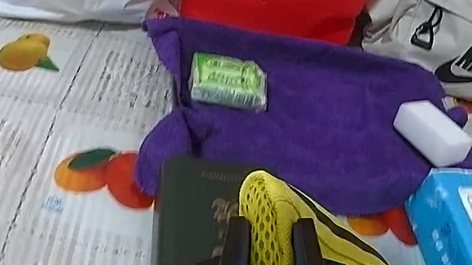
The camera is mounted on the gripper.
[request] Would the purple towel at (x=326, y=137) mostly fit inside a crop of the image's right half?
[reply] Yes
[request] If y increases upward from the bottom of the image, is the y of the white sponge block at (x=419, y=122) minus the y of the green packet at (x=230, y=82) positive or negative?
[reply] Negative
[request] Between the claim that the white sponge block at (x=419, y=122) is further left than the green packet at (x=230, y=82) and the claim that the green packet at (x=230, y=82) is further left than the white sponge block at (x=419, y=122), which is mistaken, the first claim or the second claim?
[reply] The first claim
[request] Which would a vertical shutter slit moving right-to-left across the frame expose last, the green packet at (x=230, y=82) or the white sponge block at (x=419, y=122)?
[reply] The green packet
